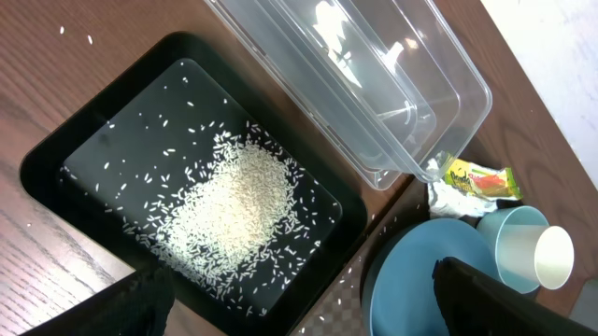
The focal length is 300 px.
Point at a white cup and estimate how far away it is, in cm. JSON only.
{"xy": [534, 250], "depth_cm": 36.0}
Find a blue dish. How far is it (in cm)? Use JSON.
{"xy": [399, 306], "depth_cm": 39.0}
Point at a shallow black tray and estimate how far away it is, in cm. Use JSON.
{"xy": [59, 190], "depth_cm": 26.1}
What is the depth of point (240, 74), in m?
0.321
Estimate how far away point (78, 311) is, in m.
0.065
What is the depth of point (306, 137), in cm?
34.9
